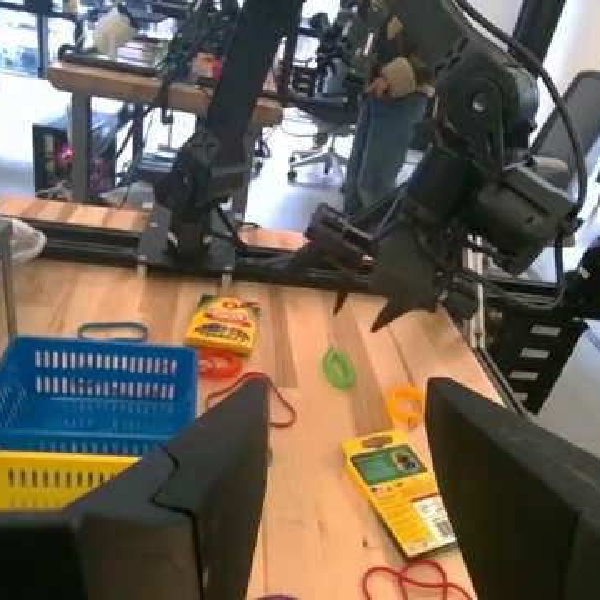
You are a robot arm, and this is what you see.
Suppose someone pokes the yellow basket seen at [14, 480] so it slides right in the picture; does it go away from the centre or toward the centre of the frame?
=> Toward the centre
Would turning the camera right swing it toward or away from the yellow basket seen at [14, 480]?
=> Away from
